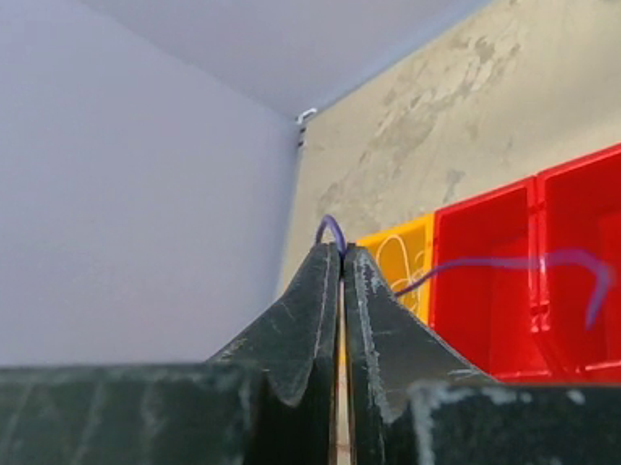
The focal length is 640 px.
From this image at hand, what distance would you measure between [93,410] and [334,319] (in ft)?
0.223

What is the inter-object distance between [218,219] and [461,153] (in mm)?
439

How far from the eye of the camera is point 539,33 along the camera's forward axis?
708 millimetres

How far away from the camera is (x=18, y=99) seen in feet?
2.922

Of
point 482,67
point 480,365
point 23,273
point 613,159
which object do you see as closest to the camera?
point 613,159

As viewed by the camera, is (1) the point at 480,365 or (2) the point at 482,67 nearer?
(1) the point at 480,365

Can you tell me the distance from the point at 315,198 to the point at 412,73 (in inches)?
9.62

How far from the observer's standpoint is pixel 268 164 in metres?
1.123

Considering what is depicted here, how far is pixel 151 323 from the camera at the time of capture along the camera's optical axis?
92.3cm

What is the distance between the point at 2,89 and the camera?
88.0 cm

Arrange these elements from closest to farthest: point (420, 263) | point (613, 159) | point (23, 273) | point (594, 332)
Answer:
point (613, 159) → point (594, 332) → point (420, 263) → point (23, 273)

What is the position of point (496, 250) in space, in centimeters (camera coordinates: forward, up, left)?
(64.5, -1.8, -19.1)

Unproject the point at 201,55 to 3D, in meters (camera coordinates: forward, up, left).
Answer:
(1.057, 0.295, 0.181)

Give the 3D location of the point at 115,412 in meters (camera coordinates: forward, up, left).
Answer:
(0.034, -0.009, 0.010)

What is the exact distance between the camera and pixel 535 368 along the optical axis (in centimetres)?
56.3

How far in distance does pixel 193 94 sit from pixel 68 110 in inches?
8.40

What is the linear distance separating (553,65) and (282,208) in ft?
1.831

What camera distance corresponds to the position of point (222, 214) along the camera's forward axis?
1039mm

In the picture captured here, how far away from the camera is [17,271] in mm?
835

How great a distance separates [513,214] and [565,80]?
17.7 cm

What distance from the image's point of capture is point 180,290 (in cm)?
96.1

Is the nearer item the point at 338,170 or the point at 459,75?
the point at 459,75
